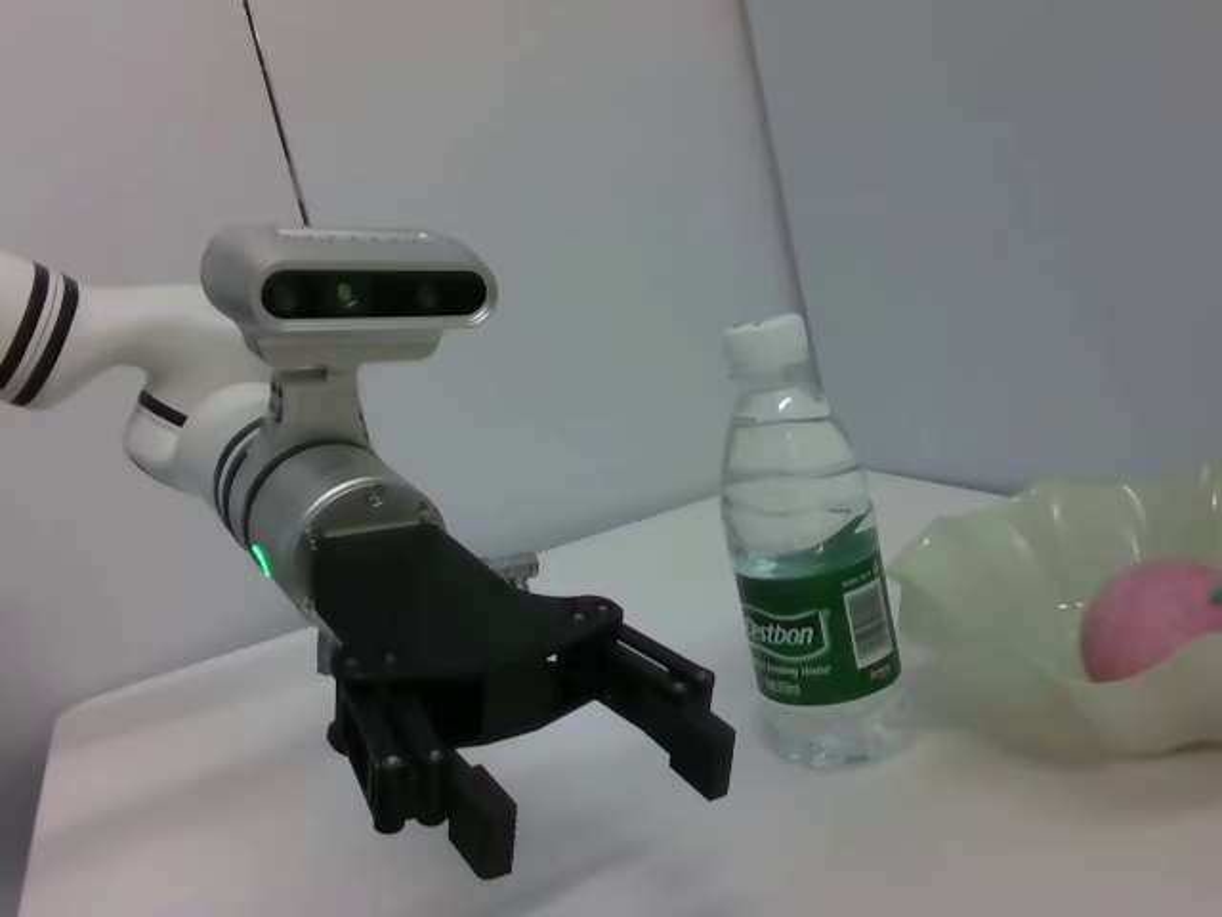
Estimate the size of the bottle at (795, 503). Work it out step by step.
True span ≈ 17.5 cm
Edges: (761, 323), (845, 762)
Apparent span = √((845 - 761)² + (762 - 323)²) = 447 px
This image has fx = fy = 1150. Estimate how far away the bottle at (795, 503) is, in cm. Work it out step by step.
Distance from the camera = focal length × true span / apparent span = 1150 × 17.5 / 447 = 45.0 cm
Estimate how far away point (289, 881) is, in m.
0.464
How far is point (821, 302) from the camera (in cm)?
89.5
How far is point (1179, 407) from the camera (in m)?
0.625
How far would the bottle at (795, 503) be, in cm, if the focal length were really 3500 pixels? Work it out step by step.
Distance from the camera = focal length × true span / apparent span = 3500 × 17.5 / 447 = 137.0 cm
